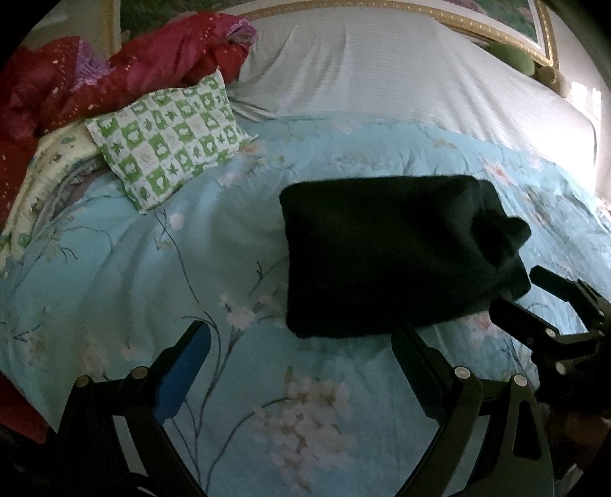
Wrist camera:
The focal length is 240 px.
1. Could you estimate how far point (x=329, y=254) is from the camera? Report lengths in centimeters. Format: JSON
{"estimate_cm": 17.4}
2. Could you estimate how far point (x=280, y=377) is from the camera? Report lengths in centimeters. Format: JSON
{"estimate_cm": 15.2}
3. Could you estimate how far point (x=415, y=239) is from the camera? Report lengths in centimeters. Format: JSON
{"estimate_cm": 17.3}
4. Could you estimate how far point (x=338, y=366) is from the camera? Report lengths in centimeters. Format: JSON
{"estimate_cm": 15.5}
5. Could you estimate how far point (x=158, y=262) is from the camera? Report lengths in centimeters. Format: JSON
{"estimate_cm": 24.3}
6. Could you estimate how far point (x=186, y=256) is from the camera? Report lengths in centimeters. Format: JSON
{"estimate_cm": 25.3}
